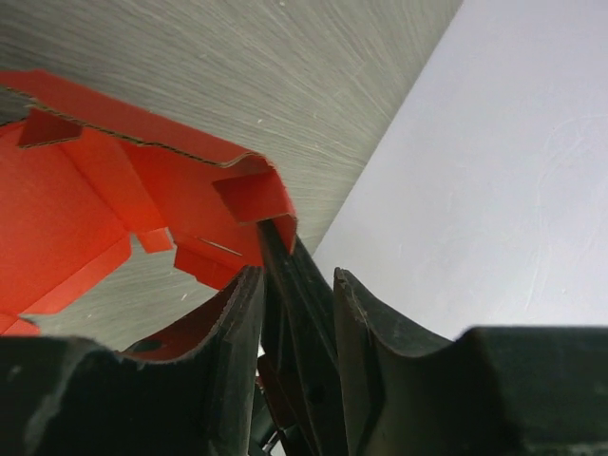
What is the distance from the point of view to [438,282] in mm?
667

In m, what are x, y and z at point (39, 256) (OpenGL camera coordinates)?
(-0.145, -0.014, -0.201)

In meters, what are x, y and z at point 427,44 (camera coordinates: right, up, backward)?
(0.187, 0.282, -0.562)

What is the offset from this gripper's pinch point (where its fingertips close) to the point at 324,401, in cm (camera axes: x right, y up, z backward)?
(1.1, -5.1, -0.1)

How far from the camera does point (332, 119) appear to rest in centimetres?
43.5

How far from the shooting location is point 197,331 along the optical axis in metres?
0.082

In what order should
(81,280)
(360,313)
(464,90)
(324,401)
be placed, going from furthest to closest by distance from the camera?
(464,90), (81,280), (324,401), (360,313)

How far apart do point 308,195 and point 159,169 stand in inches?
13.33

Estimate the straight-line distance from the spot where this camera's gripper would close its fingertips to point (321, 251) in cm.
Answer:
59.1

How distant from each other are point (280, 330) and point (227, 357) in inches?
4.36

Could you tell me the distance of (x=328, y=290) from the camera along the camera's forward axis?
169 millimetres

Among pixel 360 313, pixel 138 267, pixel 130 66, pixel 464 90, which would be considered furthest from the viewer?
pixel 464 90

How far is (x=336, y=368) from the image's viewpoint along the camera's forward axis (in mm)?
156

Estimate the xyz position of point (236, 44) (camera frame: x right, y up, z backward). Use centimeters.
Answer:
(-4.6, 12.3, -24.6)

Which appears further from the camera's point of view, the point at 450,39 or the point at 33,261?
the point at 450,39

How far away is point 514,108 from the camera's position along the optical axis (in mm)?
605

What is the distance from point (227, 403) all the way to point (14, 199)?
6.34 inches

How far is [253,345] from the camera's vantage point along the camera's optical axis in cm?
11.7

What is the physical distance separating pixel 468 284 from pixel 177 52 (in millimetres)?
598

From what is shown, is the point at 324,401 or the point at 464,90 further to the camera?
the point at 464,90

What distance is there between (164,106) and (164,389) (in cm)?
21.3

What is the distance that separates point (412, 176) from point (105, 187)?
0.559 metres

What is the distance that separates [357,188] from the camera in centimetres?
70.2

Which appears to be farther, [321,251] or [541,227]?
[321,251]

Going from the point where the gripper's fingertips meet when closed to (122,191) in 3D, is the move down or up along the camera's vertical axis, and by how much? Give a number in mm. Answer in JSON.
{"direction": "up", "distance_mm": 40}

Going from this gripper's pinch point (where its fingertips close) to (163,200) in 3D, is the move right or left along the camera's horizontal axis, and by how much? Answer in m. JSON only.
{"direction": "left", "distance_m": 0.076}

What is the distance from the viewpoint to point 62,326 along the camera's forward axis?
0.261 meters
